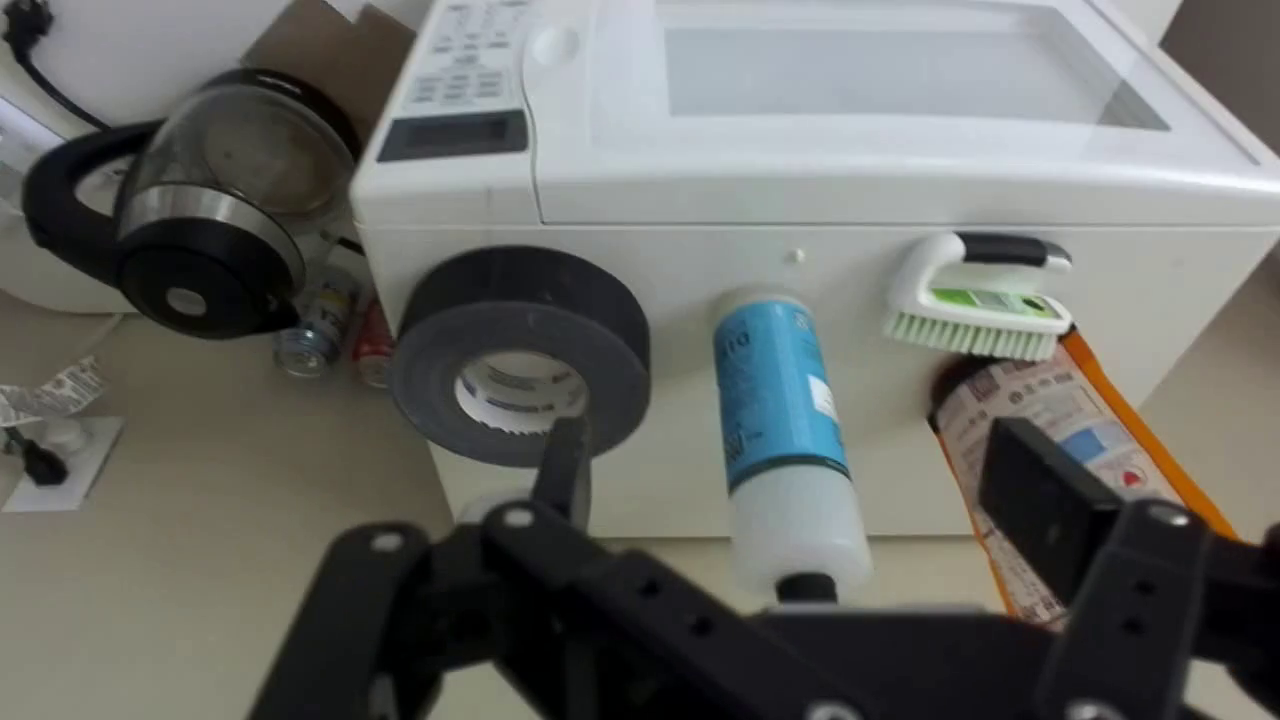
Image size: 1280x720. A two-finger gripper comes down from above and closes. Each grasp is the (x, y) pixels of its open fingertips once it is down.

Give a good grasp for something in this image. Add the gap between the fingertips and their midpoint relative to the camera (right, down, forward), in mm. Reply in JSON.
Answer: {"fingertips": [[526, 371], [561, 423]], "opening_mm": 56, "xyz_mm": [-66, 24, 482]}

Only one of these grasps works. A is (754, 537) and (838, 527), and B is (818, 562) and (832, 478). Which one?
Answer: B

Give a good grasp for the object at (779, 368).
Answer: [[705, 539], [887, 517]]

